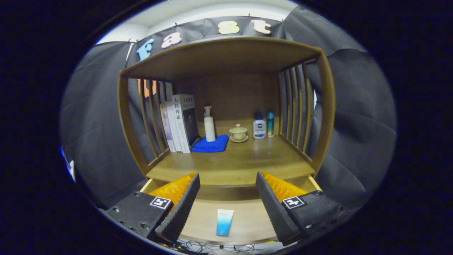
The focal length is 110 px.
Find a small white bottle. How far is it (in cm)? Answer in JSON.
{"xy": [258, 125], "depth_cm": 50.7}
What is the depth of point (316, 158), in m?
0.236
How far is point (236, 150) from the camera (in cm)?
43.4
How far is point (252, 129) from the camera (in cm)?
53.3
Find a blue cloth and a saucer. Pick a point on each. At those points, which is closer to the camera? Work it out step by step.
Blue cloth: at (205, 146), depth ≈ 44.9 cm
Saucer: at (235, 141), depth ≈ 50.6 cm
Depths: 44.9 < 50.6
Closer to the camera: blue cloth
